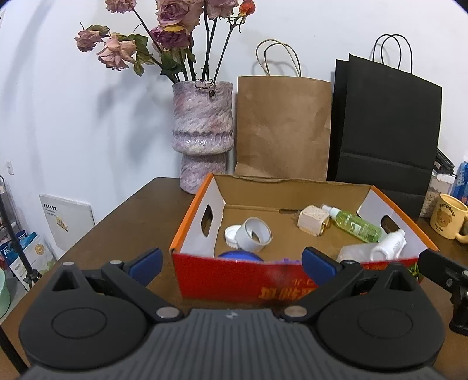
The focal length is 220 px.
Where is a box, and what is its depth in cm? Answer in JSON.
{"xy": [292, 280], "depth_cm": 19.5}
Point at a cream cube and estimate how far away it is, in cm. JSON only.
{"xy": [312, 220], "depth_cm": 33.7}
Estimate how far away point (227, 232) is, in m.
0.32
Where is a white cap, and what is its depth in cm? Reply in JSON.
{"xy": [231, 233], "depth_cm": 31.8}
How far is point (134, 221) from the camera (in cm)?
36.6
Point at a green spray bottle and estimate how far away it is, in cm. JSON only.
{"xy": [355, 225], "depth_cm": 32.8}
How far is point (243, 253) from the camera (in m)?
0.27
